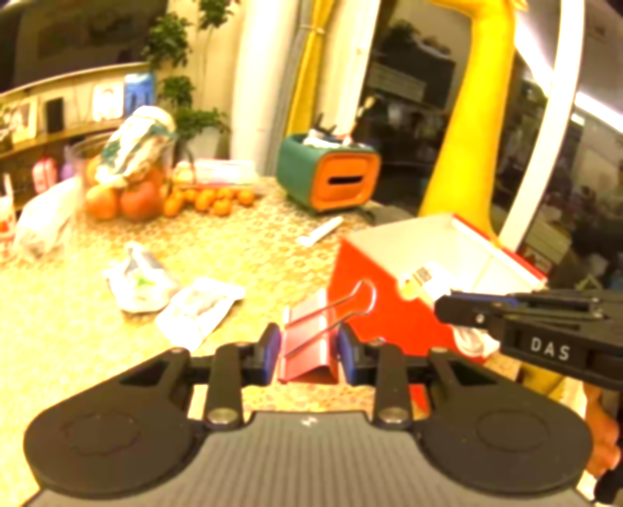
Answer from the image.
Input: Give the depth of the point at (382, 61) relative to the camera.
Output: 1.51 m
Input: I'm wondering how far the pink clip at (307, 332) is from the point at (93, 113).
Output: 1.96 m
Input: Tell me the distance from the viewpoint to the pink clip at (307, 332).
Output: 0.14 m
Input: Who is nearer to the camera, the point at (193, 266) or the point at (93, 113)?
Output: The point at (193, 266)
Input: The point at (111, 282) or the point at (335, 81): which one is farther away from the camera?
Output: The point at (335, 81)
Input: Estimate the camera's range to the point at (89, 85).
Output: 1.15 m
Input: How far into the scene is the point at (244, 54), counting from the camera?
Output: 1.37 m
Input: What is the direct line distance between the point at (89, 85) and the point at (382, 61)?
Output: 1.86 m
